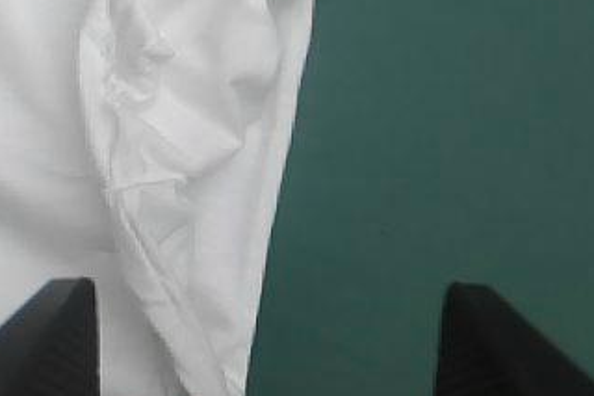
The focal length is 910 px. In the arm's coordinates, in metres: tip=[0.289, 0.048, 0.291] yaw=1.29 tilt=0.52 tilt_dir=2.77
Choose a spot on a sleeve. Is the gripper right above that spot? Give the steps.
Sleeve: pixel (190, 41)
Going straight down, the gripper lands at: (226, 286)
Gap right in the picture ≈ -0.017 m
Gap up in the picture ≈ 0.087 m
Picture right, in the arm's axes = (cos(yaw), sin(yaw)) = (cos(1.29), sin(1.29)) = (0.277, 0.961)
Picture up, in the arm's axes = (-sin(yaw), cos(yaw)) = (-0.961, 0.277)
Move = gap right × picture right + gap up × picture up = -0.017 × (0.277, 0.961) + 0.087 × (-0.961, 0.277) = (-0.088, 0.008) m
Target = tip + move = (0.289, 0.048) + (-0.088, 0.008) = (0.201, 0.056) m
Distance to move = √((-0.088)² + 0.008²) = 0.088 m
Lined up (within 0.02 m)? 0.088 ≥ 0.02, so no
